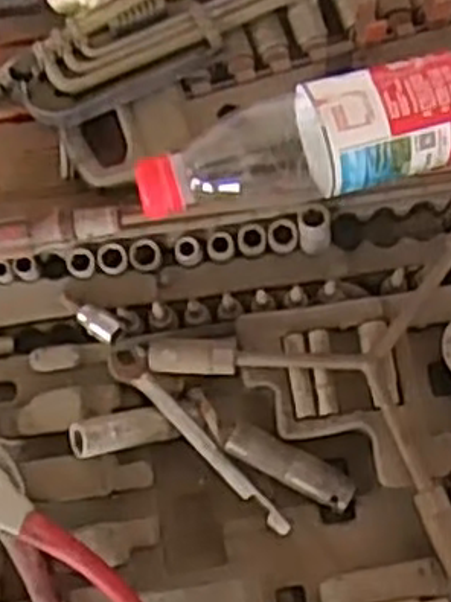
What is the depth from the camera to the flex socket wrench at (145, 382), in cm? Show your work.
Edge pixels: (82, 303), (278, 534)
Real size parallel to the image plane ≈ 17.5 cm
Size in the image = √((278 - 82)² + (534 - 303)²) = 303 px
Focal length ≈ 970 px
Distance from the camera = focal length · real size / size in the image = 970 · 17.5 / 303 = 56.0 cm
